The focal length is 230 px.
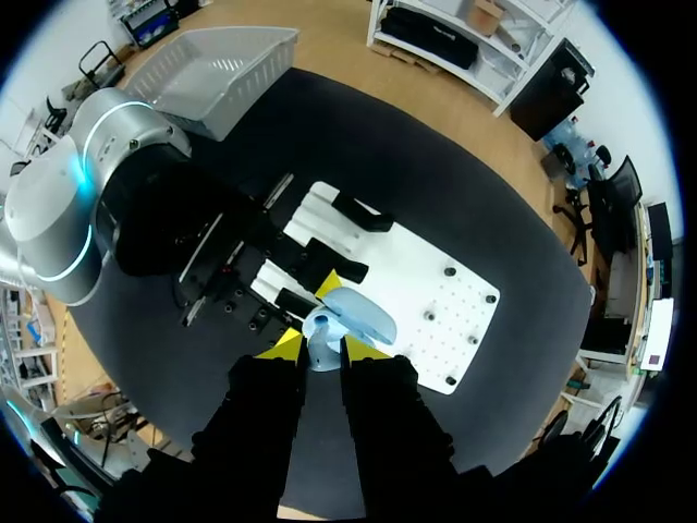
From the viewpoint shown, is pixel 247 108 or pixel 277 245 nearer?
pixel 277 245

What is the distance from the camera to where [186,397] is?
23.1 cm

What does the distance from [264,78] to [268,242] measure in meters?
0.304

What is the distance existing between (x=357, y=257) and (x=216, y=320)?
0.619 feet

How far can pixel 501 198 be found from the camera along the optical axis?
28.6cm

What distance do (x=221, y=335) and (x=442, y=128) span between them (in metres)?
1.483

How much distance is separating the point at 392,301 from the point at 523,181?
1580 millimetres

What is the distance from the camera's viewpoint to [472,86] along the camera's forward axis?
3.985 feet

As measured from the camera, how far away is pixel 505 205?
11.21 inches

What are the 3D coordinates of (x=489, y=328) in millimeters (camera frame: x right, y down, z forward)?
(218, 104, 257)

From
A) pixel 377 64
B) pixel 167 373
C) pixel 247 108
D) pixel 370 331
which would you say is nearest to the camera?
pixel 370 331

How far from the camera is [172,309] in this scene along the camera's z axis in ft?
0.812

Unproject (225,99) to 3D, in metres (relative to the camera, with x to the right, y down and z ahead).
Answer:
(-0.141, -0.203, 0.228)

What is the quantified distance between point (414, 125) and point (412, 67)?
158.6 cm

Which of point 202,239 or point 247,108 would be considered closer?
point 202,239

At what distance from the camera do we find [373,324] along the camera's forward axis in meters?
0.121

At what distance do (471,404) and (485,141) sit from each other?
153.8 centimetres

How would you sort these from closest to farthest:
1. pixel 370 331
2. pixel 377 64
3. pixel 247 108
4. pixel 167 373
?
pixel 370 331, pixel 167 373, pixel 247 108, pixel 377 64

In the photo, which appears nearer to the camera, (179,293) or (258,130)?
(179,293)

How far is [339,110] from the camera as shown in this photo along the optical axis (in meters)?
0.296

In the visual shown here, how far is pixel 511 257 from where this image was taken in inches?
10.74

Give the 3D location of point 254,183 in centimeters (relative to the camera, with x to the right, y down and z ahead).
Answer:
(-10.2, -9.1, 27.5)

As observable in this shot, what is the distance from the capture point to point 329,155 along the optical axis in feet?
0.931
